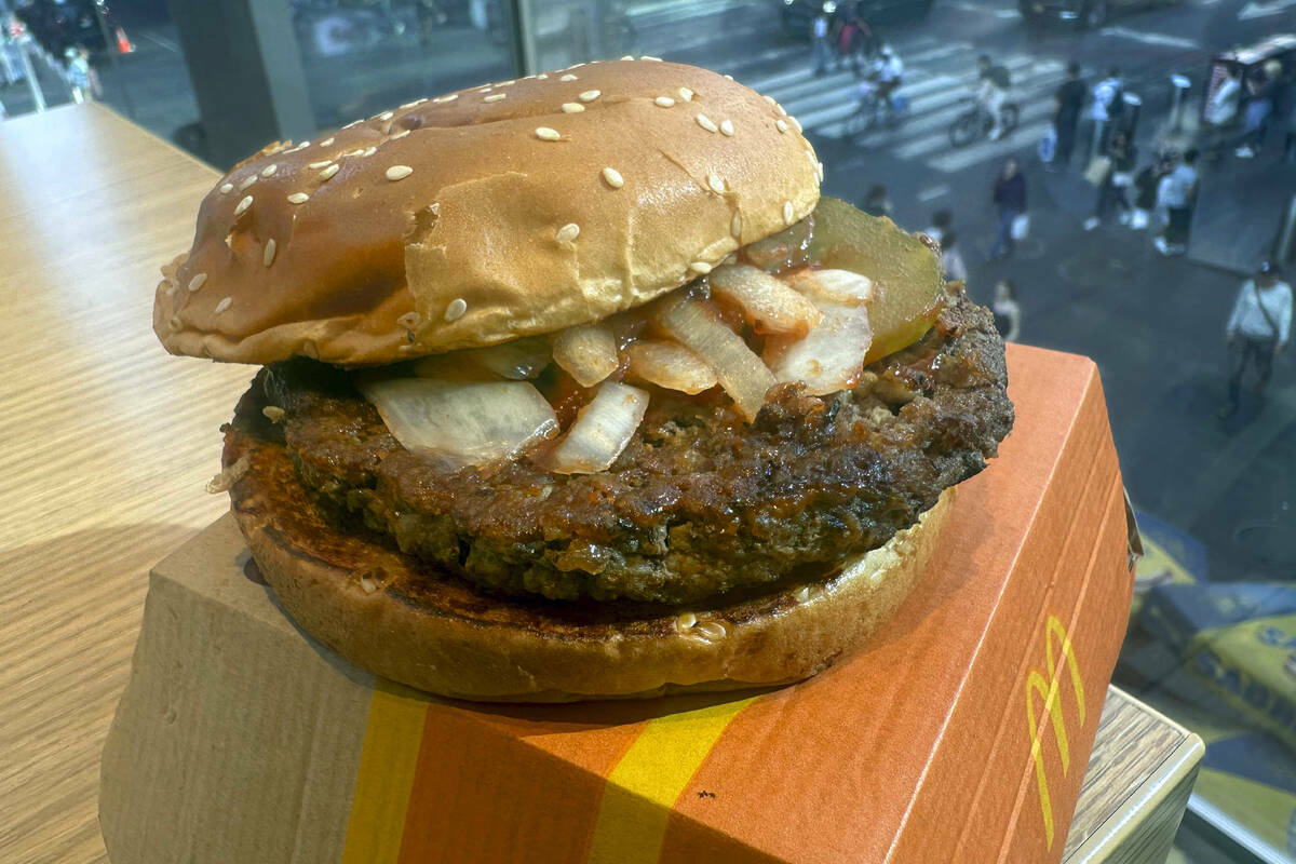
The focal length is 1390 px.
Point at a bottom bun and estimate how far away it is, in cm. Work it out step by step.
Pixel: (537, 630)
Edge pixels: (261, 572), (863, 640)
Size in pixels = √((863 − 261)² + (640 − 572)²) = 606 px
Physical size ≈ 8.5 cm
Depth = focal length × physical size ÷ size in pixels = 1390 × 8.5 ÷ 606 = 19.5 cm
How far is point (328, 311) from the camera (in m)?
0.198
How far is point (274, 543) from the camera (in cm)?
20.5
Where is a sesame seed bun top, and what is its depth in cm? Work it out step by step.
Pixel: (485, 215)
Edge pixels: (158, 293), (806, 143)
Size in pixels = √((806 − 158)² + (293 − 143)²) = 665 px
Physical size ≈ 9.5 cm
Depth = focal length × physical size ÷ size in pixels = 1390 × 9.5 ÷ 665 = 19.9 cm
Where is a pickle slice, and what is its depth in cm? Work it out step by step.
Pixel: (886, 268)
Edge pixels: (824, 199), (926, 332)
Size in pixels = √((926 − 824)² + (332 − 199)²) = 168 px
Physical size ≈ 2.7 cm
Depth = focal length × physical size ÷ size in pixels = 1390 × 2.7 ÷ 168 = 22.3 cm
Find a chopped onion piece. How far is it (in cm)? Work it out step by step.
Pixel: (462, 416)
Edge pixels: (364, 395), (556, 427)
Size in pixels = √((556 − 364)² + (427 − 395)²) = 195 px
Physical size ≈ 2.8 cm
Depth = focal length × physical size ÷ size in pixels = 1390 × 2.8 ÷ 195 = 20.0 cm
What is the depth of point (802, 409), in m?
0.193
